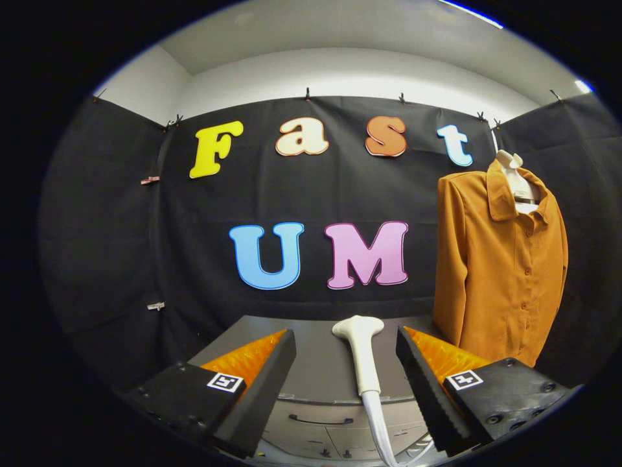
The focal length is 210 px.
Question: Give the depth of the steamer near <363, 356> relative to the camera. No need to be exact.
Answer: 12 in.

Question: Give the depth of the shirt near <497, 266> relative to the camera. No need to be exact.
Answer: 12 in.

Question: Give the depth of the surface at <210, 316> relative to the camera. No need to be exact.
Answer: 38 in.

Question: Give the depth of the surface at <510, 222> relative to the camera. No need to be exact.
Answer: 12 in.

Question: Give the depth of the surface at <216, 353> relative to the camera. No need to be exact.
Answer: 15 in.

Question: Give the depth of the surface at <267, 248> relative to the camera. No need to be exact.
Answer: 37 in.

